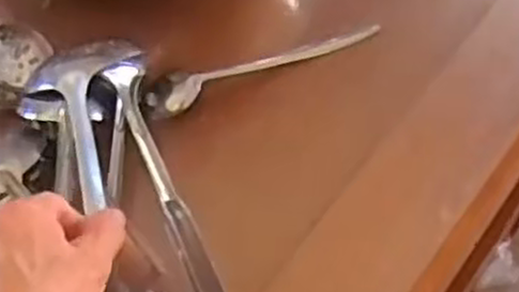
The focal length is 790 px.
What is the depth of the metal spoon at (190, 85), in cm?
56.2
